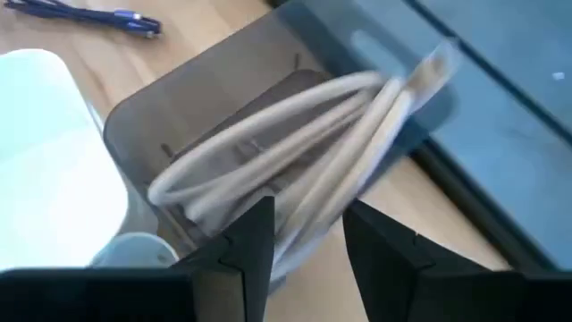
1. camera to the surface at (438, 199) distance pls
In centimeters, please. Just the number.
25.6
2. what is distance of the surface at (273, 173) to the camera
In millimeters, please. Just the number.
126
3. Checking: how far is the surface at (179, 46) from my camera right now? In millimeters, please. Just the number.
291
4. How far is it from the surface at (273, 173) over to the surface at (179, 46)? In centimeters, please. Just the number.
22.7
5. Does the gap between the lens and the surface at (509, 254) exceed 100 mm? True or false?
True
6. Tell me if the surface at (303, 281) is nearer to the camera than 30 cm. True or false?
True
